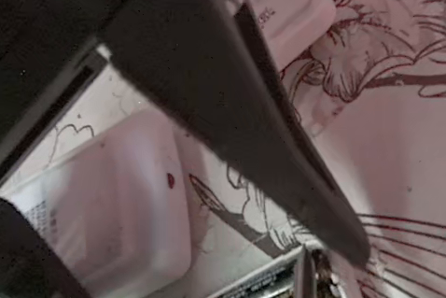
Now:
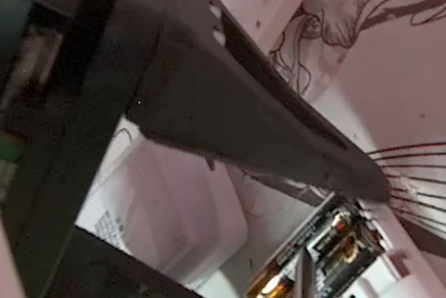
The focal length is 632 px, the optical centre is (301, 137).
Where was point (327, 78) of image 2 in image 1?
[317, 126]
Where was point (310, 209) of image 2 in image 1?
[266, 259]
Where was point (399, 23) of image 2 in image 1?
[407, 91]
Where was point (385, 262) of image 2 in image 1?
out of view
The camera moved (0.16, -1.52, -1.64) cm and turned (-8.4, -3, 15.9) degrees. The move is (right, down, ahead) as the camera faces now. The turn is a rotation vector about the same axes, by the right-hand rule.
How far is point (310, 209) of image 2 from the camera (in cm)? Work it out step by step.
Match in image 1: (266, 259)
Lens distortion: small, but non-square pixels can throw off triangulation
Estimated depth ≈ 19.9 cm
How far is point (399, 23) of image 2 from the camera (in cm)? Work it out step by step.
Match in image 1: (407, 91)
Lens distortion: small, but non-square pixels can throw off triangulation
Estimated depth ≈ 19.2 cm
